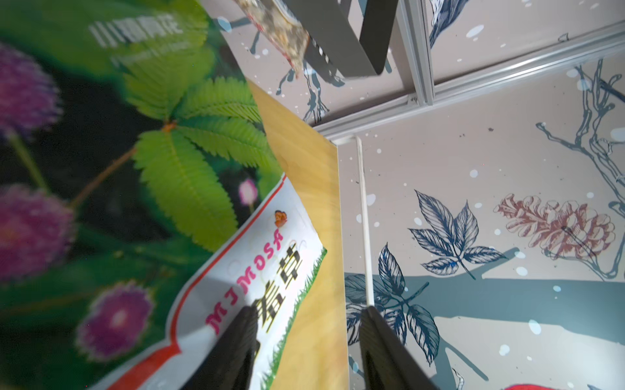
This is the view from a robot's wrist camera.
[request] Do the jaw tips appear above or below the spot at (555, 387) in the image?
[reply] above
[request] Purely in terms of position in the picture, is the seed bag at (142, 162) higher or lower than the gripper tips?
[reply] higher
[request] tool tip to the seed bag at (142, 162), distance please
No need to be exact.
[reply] 8 centimeters
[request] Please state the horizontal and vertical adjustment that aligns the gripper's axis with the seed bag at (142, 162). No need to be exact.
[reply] 5 centimeters to the left, 6 centimeters up
